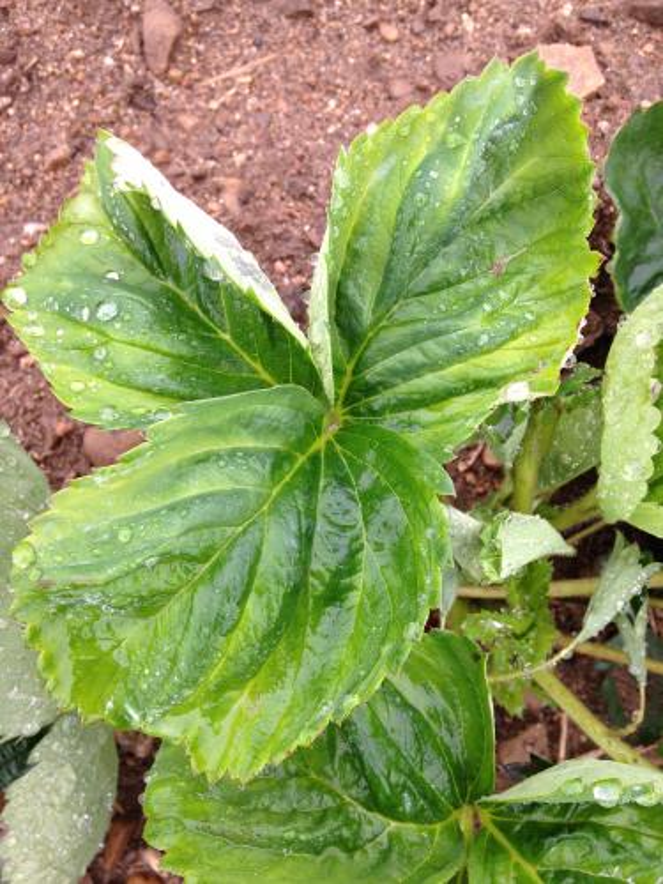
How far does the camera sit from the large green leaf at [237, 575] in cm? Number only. 27.8
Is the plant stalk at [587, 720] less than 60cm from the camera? Yes.
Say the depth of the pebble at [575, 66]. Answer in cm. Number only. 37.2
